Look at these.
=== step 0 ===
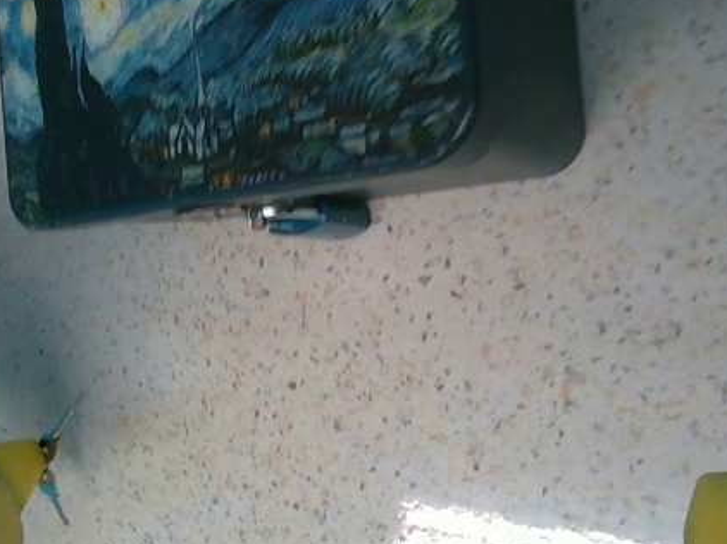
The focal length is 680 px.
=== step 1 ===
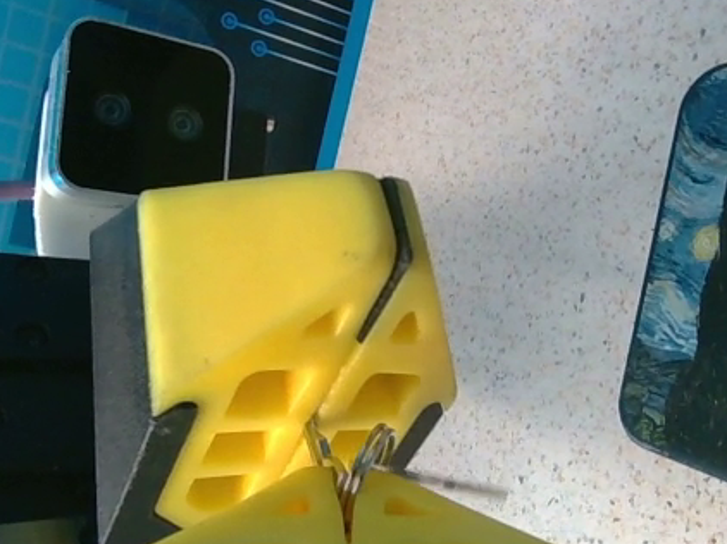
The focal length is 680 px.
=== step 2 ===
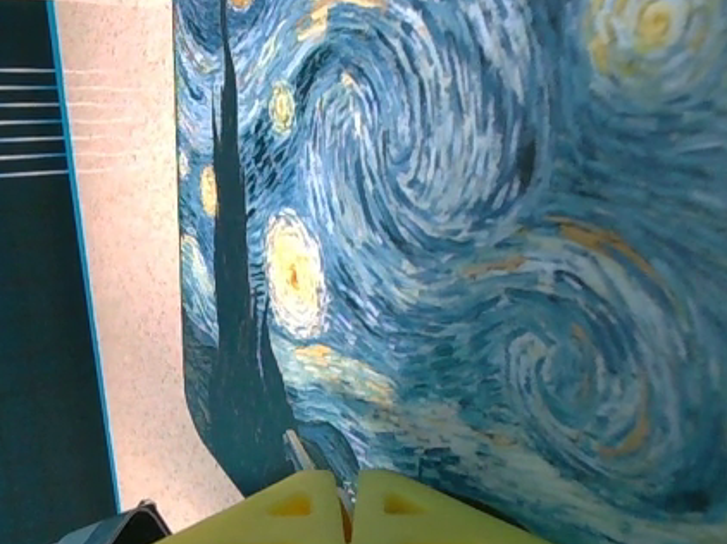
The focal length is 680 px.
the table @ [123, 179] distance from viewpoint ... 49.6 cm
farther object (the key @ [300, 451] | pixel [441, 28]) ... the key @ [300, 451]
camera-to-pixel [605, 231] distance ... 6.7 cm
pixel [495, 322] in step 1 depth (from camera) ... 42.2 cm
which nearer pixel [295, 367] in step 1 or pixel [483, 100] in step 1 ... pixel [295, 367] in step 1
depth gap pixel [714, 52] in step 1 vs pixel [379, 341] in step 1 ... 22.3 cm
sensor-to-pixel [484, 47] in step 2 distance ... 7.6 cm
